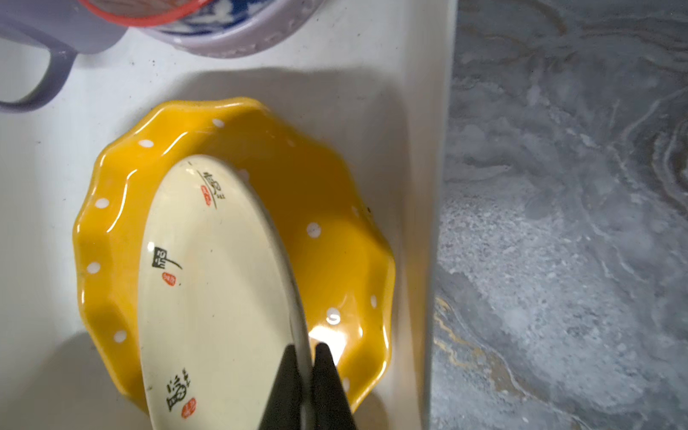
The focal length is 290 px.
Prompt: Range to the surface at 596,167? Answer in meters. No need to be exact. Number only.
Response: 0.15

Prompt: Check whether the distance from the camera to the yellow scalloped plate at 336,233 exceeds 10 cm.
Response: Yes.

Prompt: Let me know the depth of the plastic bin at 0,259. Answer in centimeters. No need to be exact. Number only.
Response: 16

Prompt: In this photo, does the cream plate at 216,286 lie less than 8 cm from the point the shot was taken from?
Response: No.

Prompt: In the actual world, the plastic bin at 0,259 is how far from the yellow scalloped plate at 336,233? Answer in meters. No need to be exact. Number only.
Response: 0.22

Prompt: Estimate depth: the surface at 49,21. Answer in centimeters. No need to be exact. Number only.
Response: 12

